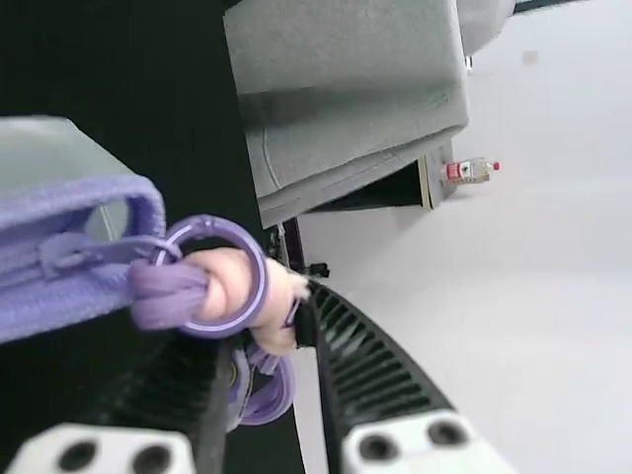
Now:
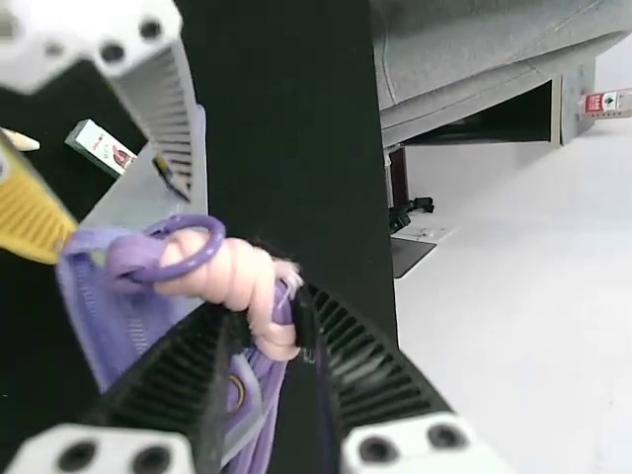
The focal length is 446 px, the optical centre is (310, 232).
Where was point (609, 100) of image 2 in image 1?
[465, 168]
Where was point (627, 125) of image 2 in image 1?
[482, 189]
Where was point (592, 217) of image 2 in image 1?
[466, 271]
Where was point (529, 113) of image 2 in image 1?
[402, 182]
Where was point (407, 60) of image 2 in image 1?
[286, 150]
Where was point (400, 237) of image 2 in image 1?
hidden
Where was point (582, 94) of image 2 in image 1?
[443, 163]
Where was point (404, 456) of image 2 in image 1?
on the gripper
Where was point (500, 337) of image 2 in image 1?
hidden
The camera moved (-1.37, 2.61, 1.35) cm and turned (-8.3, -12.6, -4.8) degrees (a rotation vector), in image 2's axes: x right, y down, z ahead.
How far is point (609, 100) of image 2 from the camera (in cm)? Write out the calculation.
In image 1: (465, 168)
Lens distortion: small
Without the rotation = (465, 168) rotated by (8.3, 12.6, 4.8) degrees = (602, 108)
Parallax in y = 108 - 100 = 8 px, too small to triangulate
Estimated depth ≈ 151.6 cm
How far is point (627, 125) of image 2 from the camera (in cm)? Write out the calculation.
In image 1: (482, 189)
Lens distortion: small
Without the rotation = (482, 189) rotated by (8.3, 12.6, 4.8) degrees = (620, 134)
Parallax in y = 134 - 125 = 9 px, too small to triangulate
Estimated depth ≈ 148.7 cm
